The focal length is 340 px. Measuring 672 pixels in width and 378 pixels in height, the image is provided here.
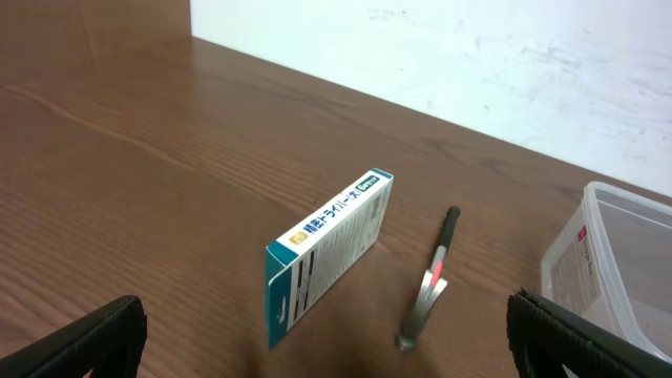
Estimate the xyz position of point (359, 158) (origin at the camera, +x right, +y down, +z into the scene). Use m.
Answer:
(0.028, -0.042, 0.453)

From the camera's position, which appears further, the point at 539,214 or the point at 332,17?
the point at 332,17

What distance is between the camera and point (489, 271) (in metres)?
0.34

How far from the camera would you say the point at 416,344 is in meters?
0.26

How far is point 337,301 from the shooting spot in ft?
0.91

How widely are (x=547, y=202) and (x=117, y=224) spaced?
50.0 centimetres

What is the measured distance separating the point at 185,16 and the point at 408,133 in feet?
1.63

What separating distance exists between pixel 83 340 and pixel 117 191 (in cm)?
30.7

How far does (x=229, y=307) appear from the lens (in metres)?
0.26

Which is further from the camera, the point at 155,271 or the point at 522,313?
the point at 155,271

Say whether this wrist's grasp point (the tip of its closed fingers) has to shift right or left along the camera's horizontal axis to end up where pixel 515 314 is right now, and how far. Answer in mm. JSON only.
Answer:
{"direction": "right", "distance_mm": 47}

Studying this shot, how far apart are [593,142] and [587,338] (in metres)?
0.59

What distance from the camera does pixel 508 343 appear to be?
0.09 m

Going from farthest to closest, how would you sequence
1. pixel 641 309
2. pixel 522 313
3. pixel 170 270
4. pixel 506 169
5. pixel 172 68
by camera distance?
1. pixel 172 68
2. pixel 506 169
3. pixel 641 309
4. pixel 170 270
5. pixel 522 313

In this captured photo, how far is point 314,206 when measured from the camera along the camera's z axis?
36.2 cm

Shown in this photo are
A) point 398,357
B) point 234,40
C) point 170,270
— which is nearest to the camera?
point 398,357

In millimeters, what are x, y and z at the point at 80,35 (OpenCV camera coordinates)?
(-375, -225, 491)

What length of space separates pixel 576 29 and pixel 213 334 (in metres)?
0.57

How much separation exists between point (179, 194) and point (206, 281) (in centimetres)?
11.0

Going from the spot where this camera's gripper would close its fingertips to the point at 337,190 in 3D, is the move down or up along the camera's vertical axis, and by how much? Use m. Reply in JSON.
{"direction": "up", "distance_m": 0.033}

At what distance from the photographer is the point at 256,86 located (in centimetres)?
56.5

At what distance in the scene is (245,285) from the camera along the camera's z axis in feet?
0.90

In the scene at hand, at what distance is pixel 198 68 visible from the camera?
577 mm

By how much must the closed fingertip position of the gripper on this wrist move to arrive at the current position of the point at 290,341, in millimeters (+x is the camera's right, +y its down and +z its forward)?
(-33, 76, 149)

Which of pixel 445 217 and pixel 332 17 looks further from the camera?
pixel 332 17

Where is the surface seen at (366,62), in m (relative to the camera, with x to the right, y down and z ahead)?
(0.050, -0.223, 0.595)

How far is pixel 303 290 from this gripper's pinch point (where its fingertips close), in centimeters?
14.7
